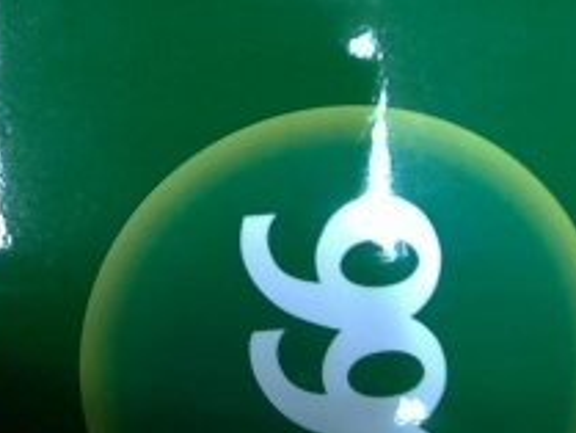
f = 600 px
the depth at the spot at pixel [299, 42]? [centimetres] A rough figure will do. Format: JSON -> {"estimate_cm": 6}
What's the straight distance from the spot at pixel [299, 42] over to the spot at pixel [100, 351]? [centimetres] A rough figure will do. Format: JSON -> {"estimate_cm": 4}
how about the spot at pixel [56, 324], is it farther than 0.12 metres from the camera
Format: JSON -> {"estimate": false}
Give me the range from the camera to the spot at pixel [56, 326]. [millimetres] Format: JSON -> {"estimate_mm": 66}
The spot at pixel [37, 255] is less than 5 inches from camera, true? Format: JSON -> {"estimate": true}
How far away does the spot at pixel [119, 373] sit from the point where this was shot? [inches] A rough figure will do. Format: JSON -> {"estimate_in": 3}
